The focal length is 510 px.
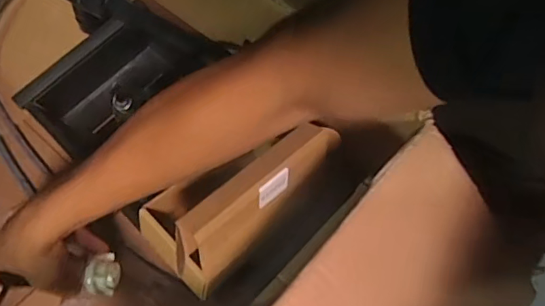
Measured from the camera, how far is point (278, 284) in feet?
1.92

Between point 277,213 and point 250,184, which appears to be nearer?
point 250,184

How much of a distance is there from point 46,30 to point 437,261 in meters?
0.60

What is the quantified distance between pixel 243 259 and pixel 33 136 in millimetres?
347

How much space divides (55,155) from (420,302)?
48.7cm

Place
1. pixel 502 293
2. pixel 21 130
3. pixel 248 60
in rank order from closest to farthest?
pixel 248 60, pixel 502 293, pixel 21 130

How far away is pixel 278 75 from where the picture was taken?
0.988ft

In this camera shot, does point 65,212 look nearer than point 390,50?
No

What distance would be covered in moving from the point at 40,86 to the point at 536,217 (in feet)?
2.00

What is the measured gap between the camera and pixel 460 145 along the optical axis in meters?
0.55

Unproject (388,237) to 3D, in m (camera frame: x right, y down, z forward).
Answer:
(0.095, 0.069, 0.418)

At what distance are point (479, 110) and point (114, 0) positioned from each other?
0.45 metres

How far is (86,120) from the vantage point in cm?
68.9

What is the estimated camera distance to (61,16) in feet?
2.37

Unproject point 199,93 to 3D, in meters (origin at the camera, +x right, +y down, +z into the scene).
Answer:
(-0.046, -0.038, 0.325)

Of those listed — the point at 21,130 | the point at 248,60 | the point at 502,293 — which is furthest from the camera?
the point at 21,130

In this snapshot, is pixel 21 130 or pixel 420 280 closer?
pixel 420 280

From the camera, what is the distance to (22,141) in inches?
26.74

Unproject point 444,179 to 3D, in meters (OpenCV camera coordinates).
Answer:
(0.147, 0.023, 0.435)

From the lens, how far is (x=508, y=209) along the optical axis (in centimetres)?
57.5

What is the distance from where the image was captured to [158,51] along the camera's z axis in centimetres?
69.6

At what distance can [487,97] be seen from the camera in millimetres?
511

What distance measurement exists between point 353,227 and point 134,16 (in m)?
0.42
